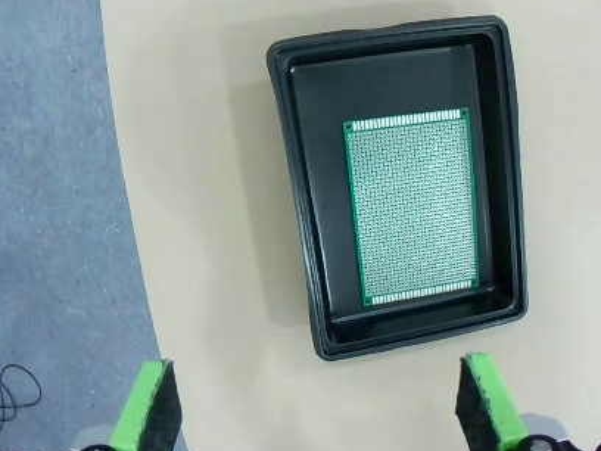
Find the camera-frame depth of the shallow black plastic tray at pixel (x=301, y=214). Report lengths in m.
0.291 meters
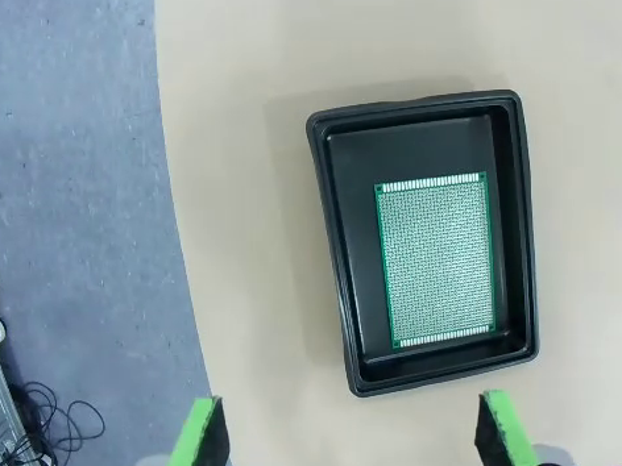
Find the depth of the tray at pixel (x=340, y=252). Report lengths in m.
0.292 meters
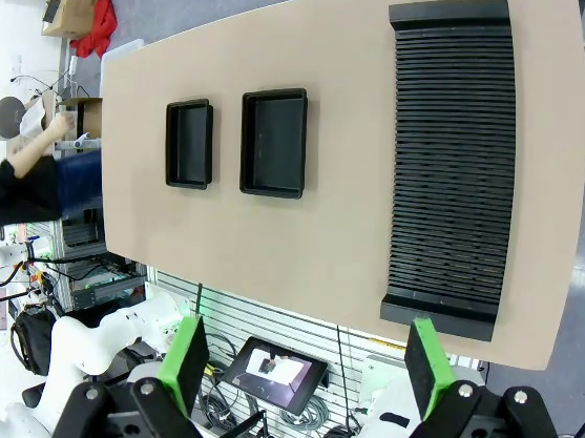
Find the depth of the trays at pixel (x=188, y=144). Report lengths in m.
0.824 meters
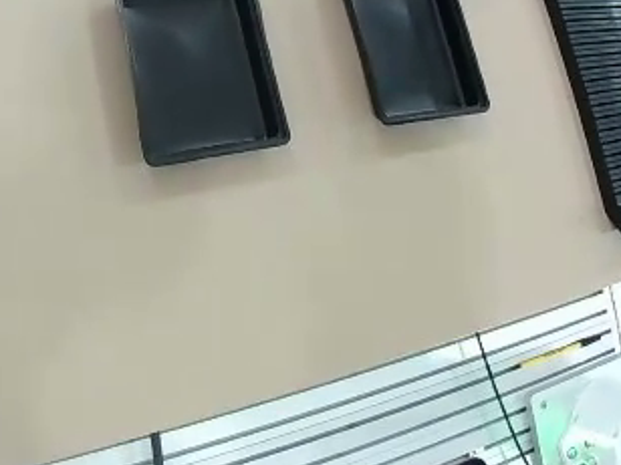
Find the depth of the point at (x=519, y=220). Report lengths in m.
0.797 meters
